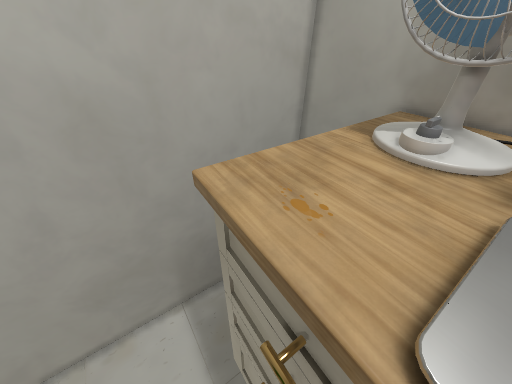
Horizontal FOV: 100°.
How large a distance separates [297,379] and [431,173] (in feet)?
1.133

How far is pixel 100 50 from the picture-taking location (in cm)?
46.7

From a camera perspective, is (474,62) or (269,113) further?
(269,113)

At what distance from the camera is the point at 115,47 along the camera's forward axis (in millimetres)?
478

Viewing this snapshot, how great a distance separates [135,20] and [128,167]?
1.155ft

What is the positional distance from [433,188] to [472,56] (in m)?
0.207

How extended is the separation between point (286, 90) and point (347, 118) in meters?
0.242

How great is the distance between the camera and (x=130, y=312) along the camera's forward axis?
0.893 meters

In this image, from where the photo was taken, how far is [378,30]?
579 mm

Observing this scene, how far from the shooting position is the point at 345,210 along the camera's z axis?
24.7cm

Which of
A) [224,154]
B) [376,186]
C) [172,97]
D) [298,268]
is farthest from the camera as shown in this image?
[224,154]

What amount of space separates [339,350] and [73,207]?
0.708 m

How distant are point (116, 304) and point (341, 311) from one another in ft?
3.173

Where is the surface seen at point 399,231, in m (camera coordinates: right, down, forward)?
(0.147, 0.040, 0.221)

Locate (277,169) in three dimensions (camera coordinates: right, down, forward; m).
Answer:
(0.032, -0.034, 0.323)

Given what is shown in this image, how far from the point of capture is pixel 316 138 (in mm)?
425

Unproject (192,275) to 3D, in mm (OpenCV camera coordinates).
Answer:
(-295, 388, 1002)

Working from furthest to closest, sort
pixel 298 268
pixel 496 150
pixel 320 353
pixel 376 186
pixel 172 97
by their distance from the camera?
1. pixel 172 97
2. pixel 496 150
3. pixel 376 186
4. pixel 320 353
5. pixel 298 268

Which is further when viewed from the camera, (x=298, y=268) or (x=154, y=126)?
(x=154, y=126)

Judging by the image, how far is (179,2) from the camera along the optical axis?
50.2cm

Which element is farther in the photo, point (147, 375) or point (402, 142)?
point (147, 375)

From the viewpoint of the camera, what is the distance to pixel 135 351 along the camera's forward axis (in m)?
0.893

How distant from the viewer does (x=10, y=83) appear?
41.8 centimetres
